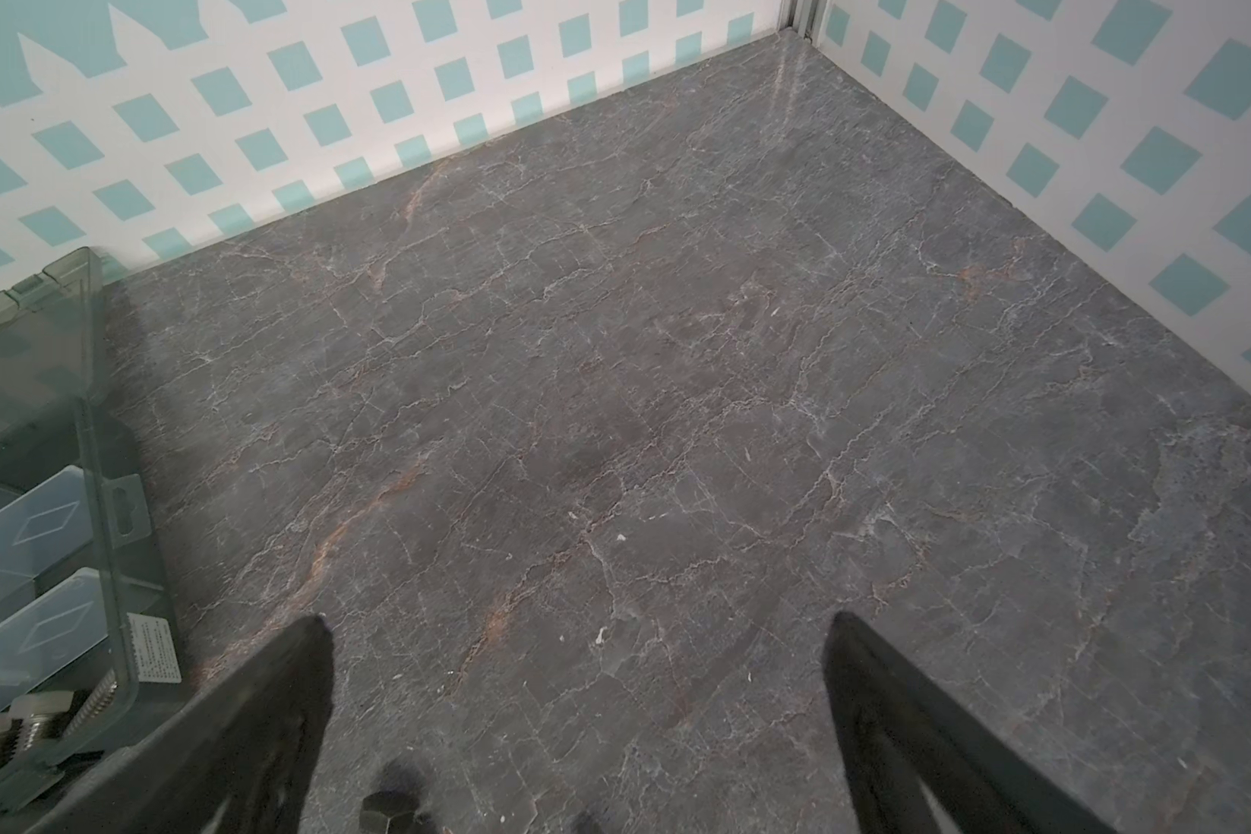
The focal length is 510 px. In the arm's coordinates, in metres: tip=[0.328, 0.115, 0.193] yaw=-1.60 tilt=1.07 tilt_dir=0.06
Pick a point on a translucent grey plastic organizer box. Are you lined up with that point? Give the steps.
Translucent grey plastic organizer box: at (1, 634)
Where the gripper would land if lowered straight down: (630, 700)
Error right in the image ≈ -0.293 m
Error up in the image ≈ 0.025 m
Image right, in the arm's axes = (cos(yaw), sin(yaw)) = (cos(-1.60), sin(-1.60)) = (-0.029, -1.000)
Image up, in the arm's axes = (-sin(yaw), cos(yaw)) = (1.000, -0.029)
Move = error right × image right + error up × image up = -0.293 × (-0.029, -1.000) + 0.025 × (1.000, -0.029) = (0.033, 0.292) m
New position = tip + move = (0.328, 0.115) + (0.033, 0.292) = (0.361, 0.407) m
Length of the move = √(0.033² + 0.292²) = 0.294 m
Lined up (within 0.02 m)? 0.294 ≥ 0.02, so no
